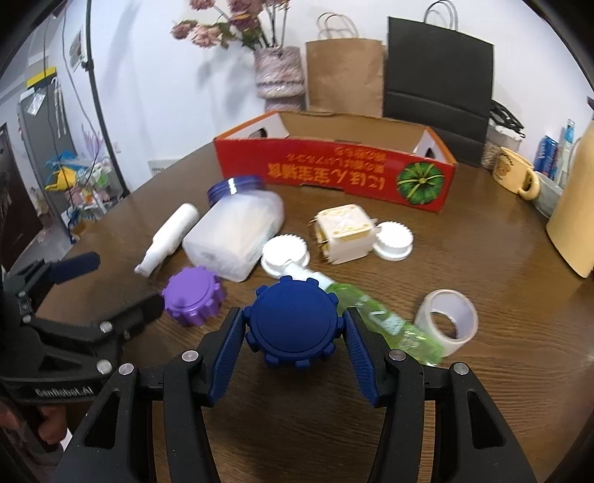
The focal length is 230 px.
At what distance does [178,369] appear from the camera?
2.48 inches

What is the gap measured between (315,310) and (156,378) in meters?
0.081

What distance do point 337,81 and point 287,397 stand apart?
618 millimetres

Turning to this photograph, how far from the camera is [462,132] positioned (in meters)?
0.356

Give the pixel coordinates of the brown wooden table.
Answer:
[501,261]

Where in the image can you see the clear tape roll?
[448, 321]

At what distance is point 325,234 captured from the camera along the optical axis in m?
0.185

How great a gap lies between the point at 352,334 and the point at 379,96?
556 mm

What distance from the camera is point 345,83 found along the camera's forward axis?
43.8cm

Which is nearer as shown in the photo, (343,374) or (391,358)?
(391,358)

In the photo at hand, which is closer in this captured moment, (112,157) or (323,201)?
(323,201)

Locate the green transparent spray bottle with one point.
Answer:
(385, 327)

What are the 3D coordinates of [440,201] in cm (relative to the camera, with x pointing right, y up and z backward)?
(18.0, 6.2, -23.6)

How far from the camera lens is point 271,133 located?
0.416 metres

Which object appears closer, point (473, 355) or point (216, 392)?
point (216, 392)

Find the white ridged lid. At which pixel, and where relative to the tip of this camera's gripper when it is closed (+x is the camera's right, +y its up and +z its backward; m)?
(284, 253), offset (-0.009, 0.034, -0.060)

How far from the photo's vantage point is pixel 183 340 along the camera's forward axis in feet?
0.499

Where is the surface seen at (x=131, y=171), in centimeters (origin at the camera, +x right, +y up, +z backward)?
(-106.1, 52.3, -113.9)

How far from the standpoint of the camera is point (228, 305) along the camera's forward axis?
0.573 feet

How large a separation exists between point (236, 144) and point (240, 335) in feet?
0.861

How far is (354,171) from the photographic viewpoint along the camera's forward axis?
25.7 cm
